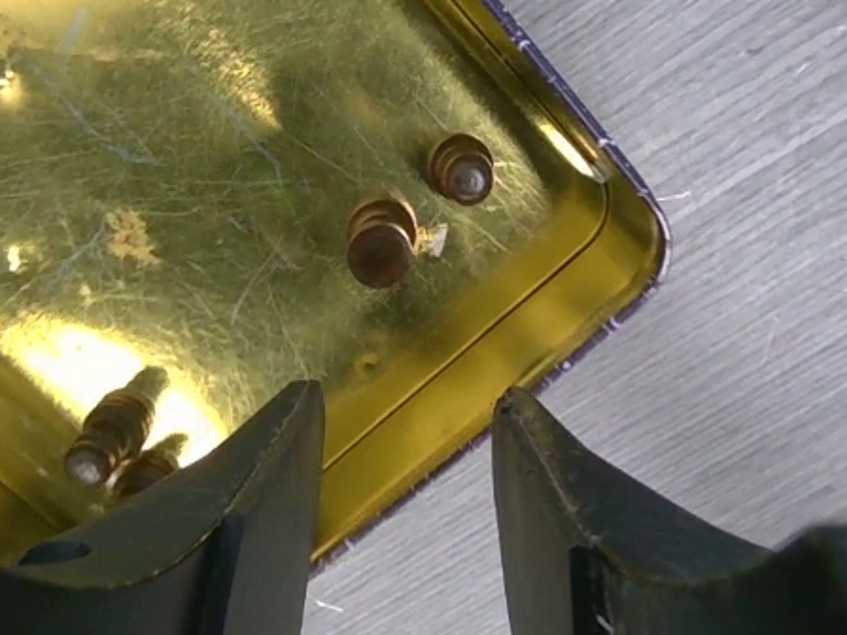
The straight-line distance between the gripper tips and the shiny gold square tin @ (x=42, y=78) is 12cm.
